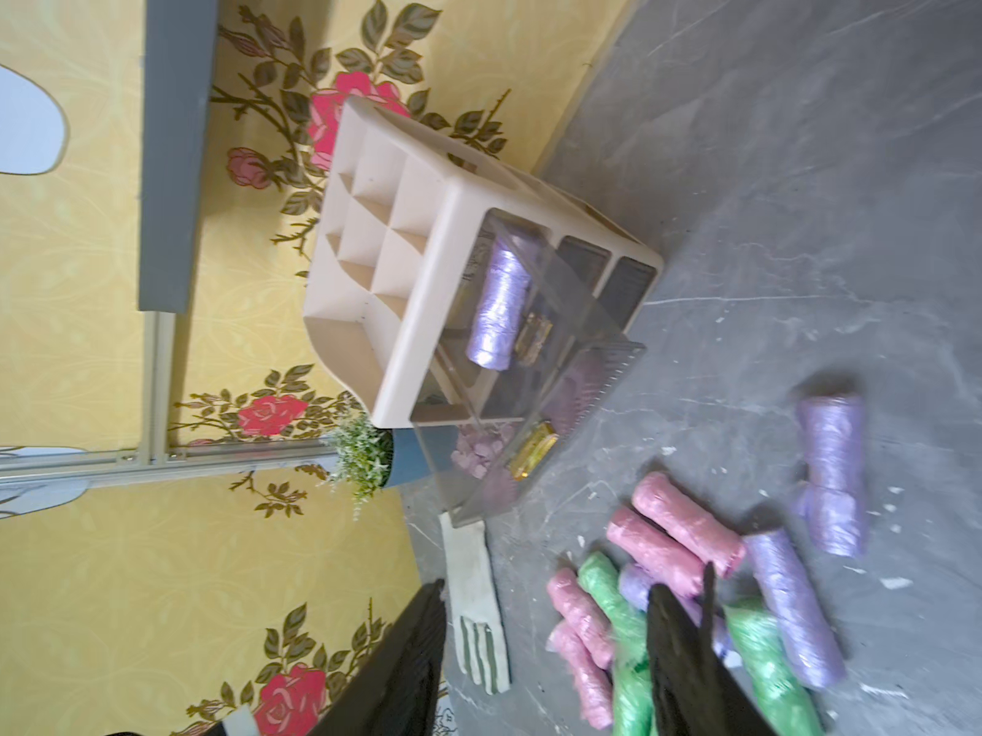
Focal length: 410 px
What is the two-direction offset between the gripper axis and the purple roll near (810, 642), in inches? Shift 7.9 inches right and 8.5 inches down.
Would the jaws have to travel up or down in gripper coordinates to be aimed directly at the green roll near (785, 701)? Move down.
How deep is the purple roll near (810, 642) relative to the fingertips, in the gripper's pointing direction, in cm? Close to 12.8 centimeters.
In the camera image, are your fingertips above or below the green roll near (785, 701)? The fingertips appear above the green roll near (785, 701) in the camera image.
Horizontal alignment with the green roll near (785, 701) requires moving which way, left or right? Right, no doubt.
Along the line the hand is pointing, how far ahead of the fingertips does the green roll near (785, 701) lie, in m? Around 0.115 meters forward.
